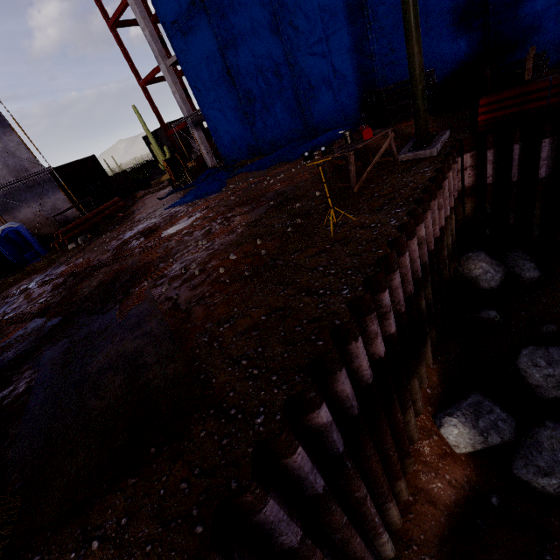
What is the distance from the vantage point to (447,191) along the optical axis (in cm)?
651

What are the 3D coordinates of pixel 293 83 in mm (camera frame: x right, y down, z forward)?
(707, -10233, 14586)

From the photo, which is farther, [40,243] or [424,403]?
[40,243]

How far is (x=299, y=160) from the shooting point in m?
12.7

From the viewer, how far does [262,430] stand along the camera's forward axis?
2682 millimetres

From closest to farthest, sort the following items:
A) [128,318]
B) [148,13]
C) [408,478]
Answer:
[128,318] → [408,478] → [148,13]

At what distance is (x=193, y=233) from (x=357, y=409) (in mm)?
7449

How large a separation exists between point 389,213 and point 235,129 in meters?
16.5

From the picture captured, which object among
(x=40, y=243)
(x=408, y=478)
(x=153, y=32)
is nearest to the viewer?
(x=408, y=478)

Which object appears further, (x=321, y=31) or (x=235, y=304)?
(x=321, y=31)

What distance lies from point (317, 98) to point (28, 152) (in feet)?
62.6

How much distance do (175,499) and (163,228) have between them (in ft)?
35.0

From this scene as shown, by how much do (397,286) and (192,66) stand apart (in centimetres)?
1997

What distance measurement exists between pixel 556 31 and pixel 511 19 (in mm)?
1378

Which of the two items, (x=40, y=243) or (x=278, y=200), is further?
(x=40, y=243)

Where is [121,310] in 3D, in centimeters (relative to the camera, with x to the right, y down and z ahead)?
(-347, 66, 612)

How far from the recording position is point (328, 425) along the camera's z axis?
3.15 meters

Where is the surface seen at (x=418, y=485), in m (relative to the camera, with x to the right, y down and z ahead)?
(2.99, 4.42, 6.03)

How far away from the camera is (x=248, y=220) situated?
26.6 ft

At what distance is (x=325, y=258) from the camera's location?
4855mm

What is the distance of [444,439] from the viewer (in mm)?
6230

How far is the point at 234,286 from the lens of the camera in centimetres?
517

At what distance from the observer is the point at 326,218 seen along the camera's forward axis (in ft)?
18.7
